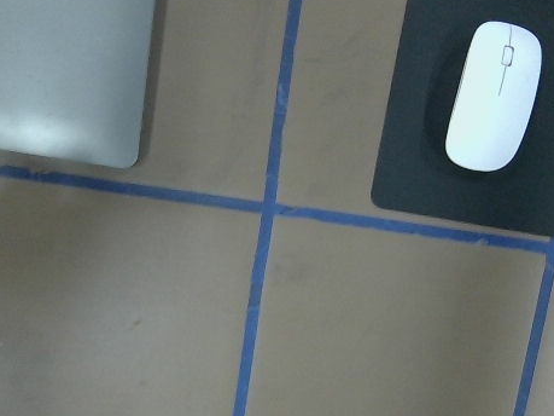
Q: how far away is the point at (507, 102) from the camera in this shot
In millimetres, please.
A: 419 millimetres
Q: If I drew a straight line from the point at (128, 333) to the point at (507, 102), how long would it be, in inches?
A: 13.8 inches
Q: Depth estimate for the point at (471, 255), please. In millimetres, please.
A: 456 millimetres
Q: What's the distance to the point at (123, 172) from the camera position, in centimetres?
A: 44.9 centimetres
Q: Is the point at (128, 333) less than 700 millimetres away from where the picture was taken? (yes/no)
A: yes
